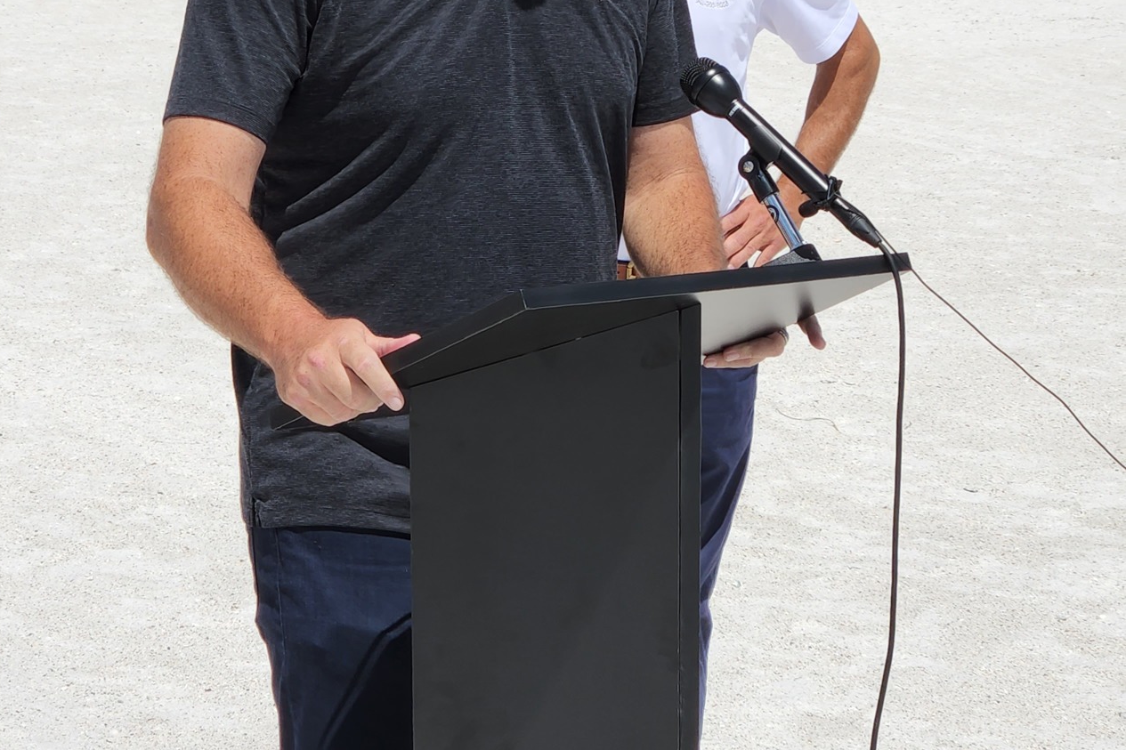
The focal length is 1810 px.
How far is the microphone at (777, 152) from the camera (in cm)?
226.4
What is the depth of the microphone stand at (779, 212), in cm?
236.1
